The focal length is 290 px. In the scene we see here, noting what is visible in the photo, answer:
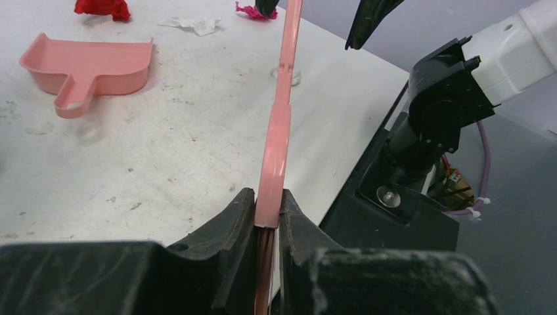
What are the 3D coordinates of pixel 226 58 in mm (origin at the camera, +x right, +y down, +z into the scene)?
(-81, -165, 455)

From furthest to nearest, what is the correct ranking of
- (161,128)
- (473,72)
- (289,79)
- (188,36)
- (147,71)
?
(188,36) → (147,71) → (161,128) → (473,72) → (289,79)

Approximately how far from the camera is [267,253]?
0.115 meters

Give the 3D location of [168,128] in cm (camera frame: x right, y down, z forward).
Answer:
(-13.1, -3.9, 34.1)

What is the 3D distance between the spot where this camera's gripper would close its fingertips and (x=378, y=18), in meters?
0.114

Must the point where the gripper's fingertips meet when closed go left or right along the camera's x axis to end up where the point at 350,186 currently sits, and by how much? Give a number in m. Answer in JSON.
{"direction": "right", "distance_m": 0.094}

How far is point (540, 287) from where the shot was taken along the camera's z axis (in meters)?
0.312

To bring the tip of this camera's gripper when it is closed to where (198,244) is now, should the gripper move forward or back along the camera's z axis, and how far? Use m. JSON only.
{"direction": "back", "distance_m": 0.075}

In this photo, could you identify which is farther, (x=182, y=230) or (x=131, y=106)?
(x=131, y=106)

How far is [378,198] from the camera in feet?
1.097

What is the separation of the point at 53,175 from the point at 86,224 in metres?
0.068

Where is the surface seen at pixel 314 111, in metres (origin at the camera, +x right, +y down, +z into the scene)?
(0.056, -0.072, 0.418)

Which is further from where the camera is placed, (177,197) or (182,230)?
(177,197)

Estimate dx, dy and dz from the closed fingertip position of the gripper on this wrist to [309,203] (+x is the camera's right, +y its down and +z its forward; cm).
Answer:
(4.1, 3.1, 16.8)

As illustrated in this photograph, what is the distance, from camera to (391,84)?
20.15 inches

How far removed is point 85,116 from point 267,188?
1.016 feet

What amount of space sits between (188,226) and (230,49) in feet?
1.047

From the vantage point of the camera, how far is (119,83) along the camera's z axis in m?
0.344

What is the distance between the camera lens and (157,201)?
0.282m

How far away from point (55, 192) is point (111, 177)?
0.160ft

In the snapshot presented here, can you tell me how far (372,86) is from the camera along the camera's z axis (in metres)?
0.493

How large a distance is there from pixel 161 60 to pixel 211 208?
0.840ft

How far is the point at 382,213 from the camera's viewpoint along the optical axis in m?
0.328

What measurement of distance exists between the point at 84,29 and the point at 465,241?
0.600 m

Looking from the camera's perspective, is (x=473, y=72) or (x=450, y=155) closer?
(x=473, y=72)

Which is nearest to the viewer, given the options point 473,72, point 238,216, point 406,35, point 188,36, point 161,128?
point 238,216

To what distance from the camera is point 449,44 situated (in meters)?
0.297
